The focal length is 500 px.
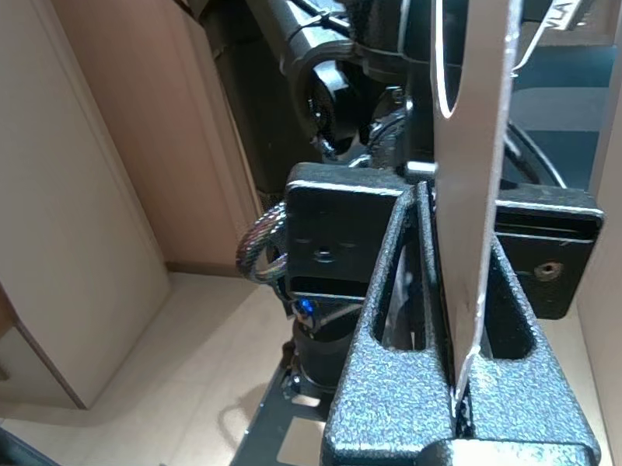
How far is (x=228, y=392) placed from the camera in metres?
0.979

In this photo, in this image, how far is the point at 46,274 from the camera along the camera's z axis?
37.16 inches

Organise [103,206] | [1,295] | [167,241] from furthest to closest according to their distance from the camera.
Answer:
[167,241] → [103,206] → [1,295]

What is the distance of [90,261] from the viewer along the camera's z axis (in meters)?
1.021

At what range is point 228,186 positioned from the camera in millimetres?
1076

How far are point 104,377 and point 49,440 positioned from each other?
13.6 centimetres

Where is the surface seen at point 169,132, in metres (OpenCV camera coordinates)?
(-0.271, -0.198, 1.032)

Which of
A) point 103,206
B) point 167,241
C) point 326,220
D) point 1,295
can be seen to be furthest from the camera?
point 167,241

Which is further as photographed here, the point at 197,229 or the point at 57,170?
the point at 197,229

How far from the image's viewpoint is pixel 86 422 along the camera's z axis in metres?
1.012

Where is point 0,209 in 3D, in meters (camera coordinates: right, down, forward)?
(-0.487, -0.038, 0.874)

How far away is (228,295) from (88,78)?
0.528 m

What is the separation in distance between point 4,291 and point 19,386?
24.9 centimetres

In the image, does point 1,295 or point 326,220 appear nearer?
point 326,220

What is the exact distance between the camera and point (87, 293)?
1.015 metres

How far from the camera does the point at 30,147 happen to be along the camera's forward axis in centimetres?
91.4

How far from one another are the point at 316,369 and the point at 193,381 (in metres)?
0.568

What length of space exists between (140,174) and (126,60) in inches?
9.48

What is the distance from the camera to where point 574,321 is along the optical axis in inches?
46.76

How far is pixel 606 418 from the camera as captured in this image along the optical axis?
975 mm

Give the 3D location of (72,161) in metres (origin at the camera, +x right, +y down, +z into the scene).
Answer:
(-0.428, -0.131, 0.984)

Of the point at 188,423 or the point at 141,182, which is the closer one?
the point at 188,423

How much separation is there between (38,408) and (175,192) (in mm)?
497
